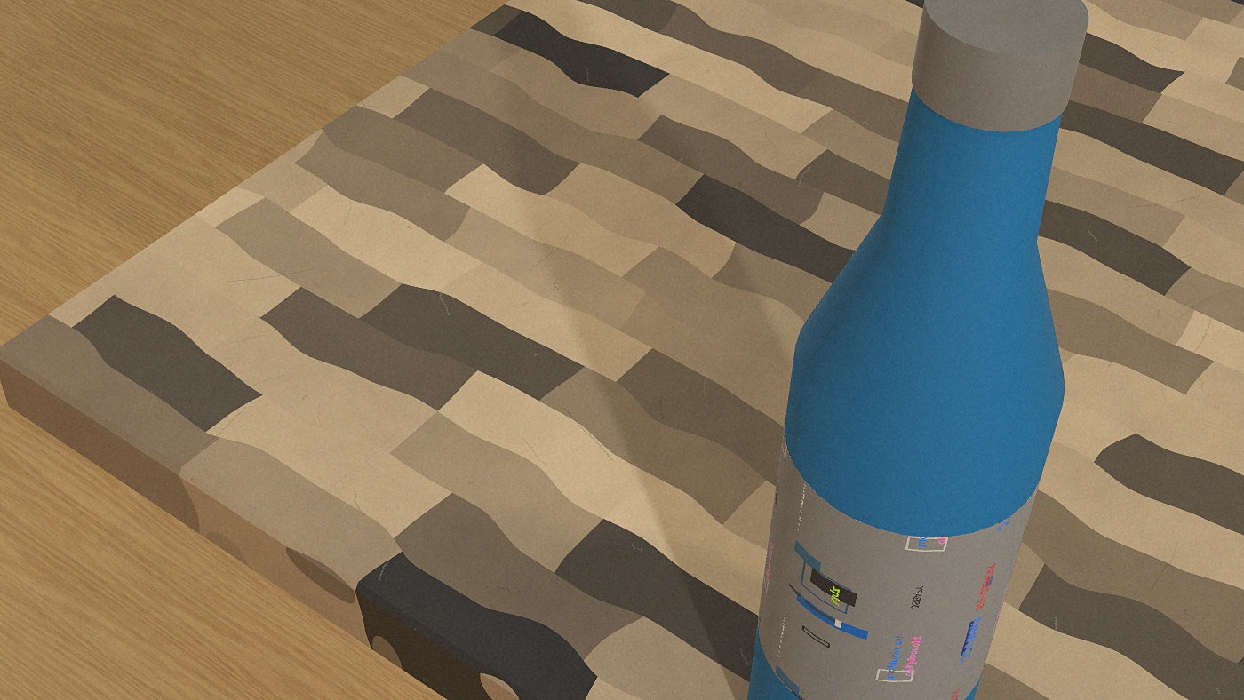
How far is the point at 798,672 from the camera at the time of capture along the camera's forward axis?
1.371ft

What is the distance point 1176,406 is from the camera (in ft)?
1.83

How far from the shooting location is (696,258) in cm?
60.7

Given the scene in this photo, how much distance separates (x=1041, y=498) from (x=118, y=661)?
879 mm

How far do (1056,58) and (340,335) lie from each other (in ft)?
1.08

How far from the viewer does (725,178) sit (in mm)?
640

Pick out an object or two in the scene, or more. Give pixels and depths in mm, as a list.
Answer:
- bottle (926,382): 343 mm

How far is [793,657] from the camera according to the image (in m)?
0.42

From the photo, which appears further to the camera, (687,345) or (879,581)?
(687,345)

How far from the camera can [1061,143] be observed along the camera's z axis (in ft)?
2.17

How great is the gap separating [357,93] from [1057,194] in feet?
3.95

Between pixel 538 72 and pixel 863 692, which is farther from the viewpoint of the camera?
pixel 538 72

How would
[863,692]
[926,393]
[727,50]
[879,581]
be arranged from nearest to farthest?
[926,393], [879,581], [863,692], [727,50]

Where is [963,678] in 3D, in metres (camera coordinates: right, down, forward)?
(0.085, 0.082, 0.414)

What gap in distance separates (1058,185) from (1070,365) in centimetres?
10.0

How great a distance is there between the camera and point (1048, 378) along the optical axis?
354 mm

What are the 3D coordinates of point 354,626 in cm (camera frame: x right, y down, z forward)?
(-8.2, 8.5, 51.2)

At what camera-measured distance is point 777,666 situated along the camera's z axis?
1.397 feet
